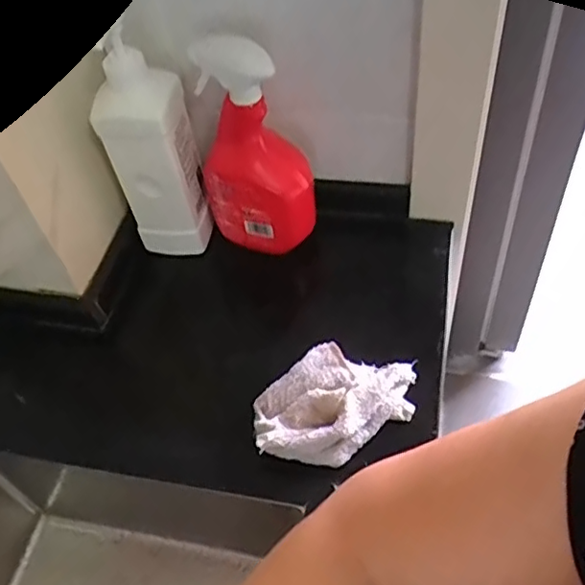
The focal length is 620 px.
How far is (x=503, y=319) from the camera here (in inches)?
50.94

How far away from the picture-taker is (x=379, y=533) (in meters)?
0.265

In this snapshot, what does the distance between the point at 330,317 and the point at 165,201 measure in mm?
251

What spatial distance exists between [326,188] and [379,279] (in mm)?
125

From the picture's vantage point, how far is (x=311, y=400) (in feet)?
1.906

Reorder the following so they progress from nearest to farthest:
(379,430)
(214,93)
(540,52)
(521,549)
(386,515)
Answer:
(521,549), (386,515), (379,430), (214,93), (540,52)

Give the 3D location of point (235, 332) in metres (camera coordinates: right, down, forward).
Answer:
(-0.076, 0.053, 0.826)

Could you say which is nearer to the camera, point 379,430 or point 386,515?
point 386,515

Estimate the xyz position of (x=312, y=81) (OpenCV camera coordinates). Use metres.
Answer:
(0.020, -0.218, 0.641)

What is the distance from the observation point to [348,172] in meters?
0.723

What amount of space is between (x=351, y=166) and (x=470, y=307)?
2.197ft

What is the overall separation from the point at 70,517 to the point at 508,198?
82.5 cm

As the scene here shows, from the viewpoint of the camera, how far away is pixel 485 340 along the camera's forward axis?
1328mm

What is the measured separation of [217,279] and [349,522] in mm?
567

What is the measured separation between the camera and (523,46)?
0.851 meters

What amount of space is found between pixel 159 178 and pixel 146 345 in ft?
0.602

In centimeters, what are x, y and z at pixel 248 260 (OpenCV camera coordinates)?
(-5.6, -4.1, 80.1)

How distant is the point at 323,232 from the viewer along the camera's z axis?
75.5 cm

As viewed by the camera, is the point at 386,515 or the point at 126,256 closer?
the point at 386,515

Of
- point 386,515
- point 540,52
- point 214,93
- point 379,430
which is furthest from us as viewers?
point 540,52

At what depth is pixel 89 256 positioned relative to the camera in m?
0.679

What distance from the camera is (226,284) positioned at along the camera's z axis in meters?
0.815

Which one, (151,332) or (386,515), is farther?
(151,332)
